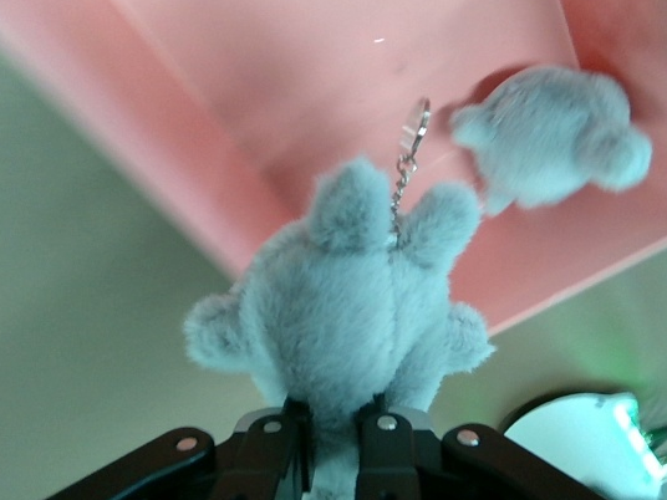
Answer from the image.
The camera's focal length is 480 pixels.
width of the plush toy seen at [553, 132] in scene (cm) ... 8.6
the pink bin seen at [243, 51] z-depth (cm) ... 27.5
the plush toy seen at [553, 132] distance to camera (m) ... 0.260
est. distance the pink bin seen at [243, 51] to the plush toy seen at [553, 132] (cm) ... 17.9
